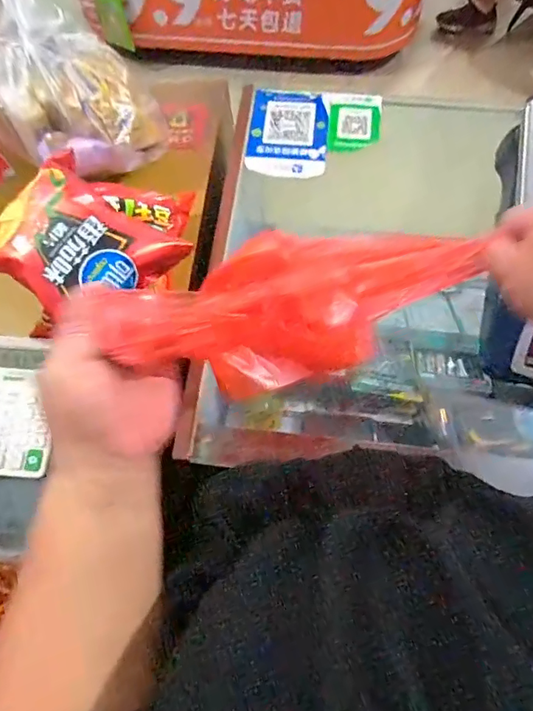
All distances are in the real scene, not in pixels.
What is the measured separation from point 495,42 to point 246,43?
109.2cm

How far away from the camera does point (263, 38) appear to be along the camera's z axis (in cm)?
186.7

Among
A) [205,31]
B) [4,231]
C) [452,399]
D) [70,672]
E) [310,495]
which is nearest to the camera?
[70,672]

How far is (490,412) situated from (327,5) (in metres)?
1.757

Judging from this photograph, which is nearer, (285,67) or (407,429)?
(407,429)

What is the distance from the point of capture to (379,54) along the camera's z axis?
190.1 centimetres

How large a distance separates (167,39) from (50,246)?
189.8 centimetres

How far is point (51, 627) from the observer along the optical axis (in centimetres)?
26.5

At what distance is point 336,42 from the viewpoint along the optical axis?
6.070ft

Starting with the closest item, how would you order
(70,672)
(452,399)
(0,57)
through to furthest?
(70,672) < (0,57) < (452,399)

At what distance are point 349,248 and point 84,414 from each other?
0.201 m

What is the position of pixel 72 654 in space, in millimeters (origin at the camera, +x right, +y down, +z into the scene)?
(-111, 171, 265)

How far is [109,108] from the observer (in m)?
0.596

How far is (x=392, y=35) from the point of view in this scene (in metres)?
1.857

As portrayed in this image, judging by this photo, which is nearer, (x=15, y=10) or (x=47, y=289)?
(x=47, y=289)

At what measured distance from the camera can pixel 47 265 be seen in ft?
1.509

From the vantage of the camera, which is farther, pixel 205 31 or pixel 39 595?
pixel 205 31

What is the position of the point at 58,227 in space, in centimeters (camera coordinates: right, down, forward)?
(-20.7, -12.6, 46.2)

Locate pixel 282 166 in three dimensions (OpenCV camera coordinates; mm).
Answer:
(23, -279, 688)

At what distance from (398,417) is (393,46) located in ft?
6.072

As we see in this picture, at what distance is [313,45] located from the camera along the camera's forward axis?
73.72 inches

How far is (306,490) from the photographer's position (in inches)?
16.78

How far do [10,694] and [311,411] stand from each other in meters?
0.503
